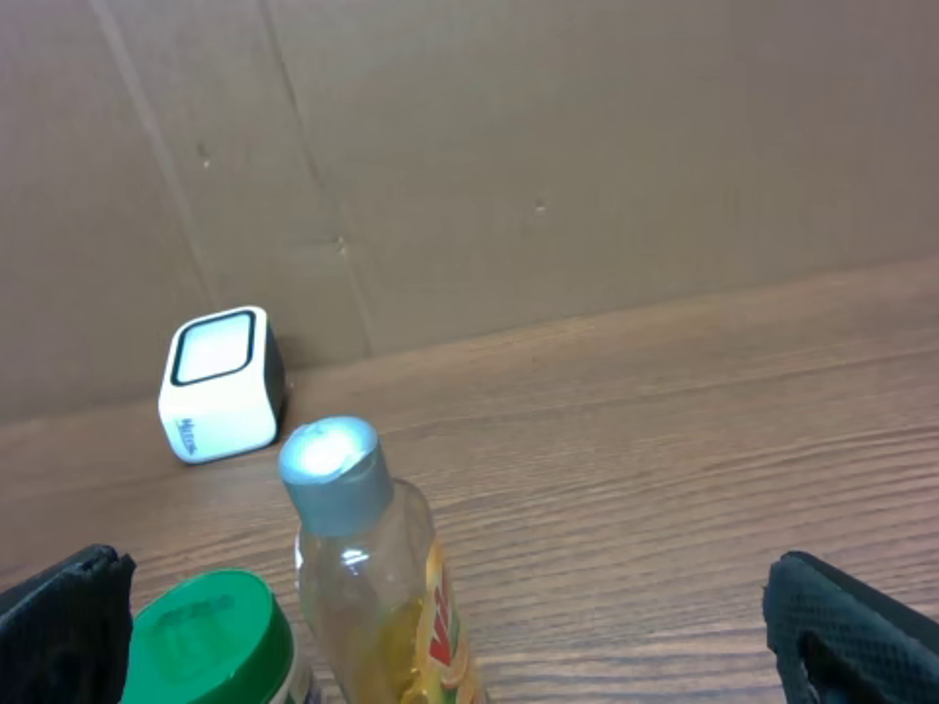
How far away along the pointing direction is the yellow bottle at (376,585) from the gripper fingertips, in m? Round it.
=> 0.07 metres
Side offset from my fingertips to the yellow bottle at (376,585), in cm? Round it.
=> Left by 3 centimetres
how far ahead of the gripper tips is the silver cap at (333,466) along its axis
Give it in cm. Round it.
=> 8 centimetres
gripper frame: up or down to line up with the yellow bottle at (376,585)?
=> Down
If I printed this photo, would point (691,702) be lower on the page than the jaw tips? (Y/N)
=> Y
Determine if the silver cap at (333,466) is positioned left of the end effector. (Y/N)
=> Y
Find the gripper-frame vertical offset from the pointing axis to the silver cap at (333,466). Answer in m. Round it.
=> Down by 0.04 metres
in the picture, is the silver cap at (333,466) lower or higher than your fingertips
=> Higher
